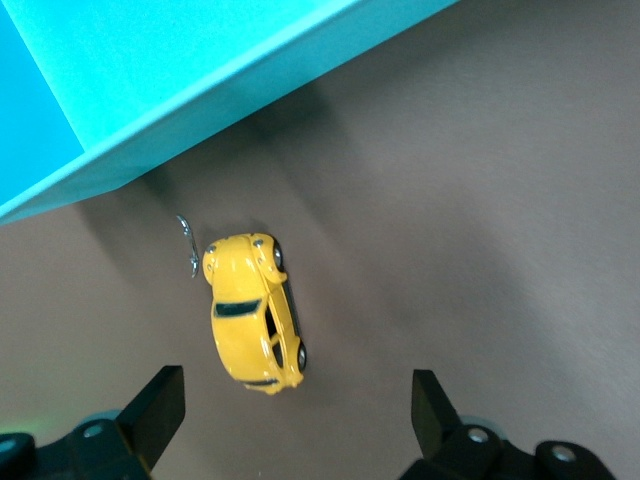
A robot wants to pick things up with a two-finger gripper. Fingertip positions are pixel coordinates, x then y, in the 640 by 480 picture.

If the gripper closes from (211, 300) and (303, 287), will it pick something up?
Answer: Yes

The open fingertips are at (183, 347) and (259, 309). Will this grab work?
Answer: No

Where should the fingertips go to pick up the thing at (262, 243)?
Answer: [[206, 316], [314, 305]]

